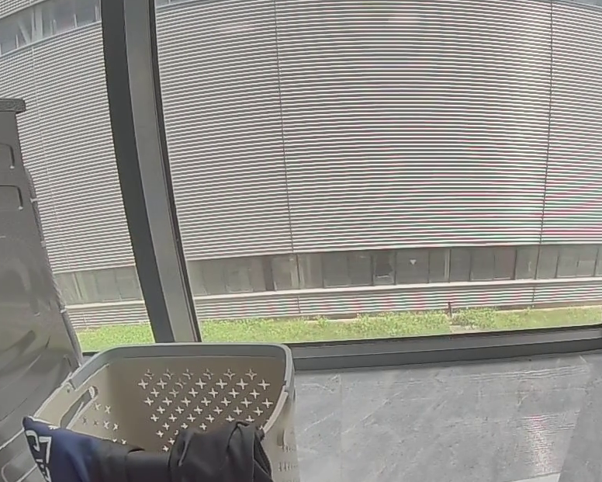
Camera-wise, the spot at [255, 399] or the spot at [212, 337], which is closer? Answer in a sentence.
The spot at [255, 399] is closest.
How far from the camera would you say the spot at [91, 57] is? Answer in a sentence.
I'd estimate 43.2 inches.
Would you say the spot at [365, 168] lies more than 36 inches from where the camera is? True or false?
True.
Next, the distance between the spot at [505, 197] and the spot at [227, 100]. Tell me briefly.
33.5 inches or so.
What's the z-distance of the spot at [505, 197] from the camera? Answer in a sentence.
The camera is 44.4 inches from the spot at [505, 197].
